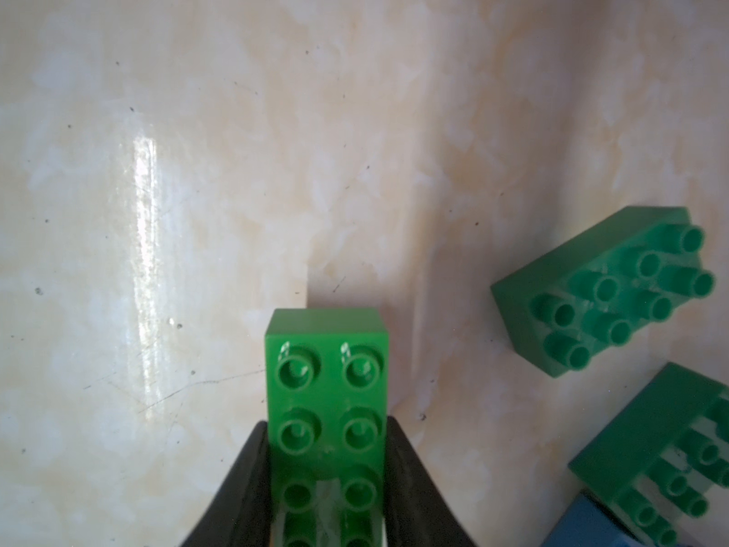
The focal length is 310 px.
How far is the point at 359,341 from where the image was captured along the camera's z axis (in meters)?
0.079

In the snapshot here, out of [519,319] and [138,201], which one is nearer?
[138,201]

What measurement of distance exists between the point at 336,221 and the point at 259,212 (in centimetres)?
2.7

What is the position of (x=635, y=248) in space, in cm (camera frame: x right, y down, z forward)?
(9.2, -0.8, 11.7)

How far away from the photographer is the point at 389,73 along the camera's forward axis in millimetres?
105

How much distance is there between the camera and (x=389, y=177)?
112 mm

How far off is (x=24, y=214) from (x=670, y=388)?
25.5cm

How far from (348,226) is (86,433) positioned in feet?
0.395

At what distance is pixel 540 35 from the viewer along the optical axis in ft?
0.376

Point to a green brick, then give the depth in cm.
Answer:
(327,368), 7.8 cm

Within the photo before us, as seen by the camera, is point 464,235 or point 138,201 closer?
point 138,201

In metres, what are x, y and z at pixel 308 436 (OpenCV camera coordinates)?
(-0.015, 0.039, 0.078)

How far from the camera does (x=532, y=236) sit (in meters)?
0.129

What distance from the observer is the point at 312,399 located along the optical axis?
0.257 feet

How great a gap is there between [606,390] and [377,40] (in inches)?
6.54

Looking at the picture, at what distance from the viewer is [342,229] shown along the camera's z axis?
0.365 ft

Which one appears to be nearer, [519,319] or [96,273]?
[96,273]

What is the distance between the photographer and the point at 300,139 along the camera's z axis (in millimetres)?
102
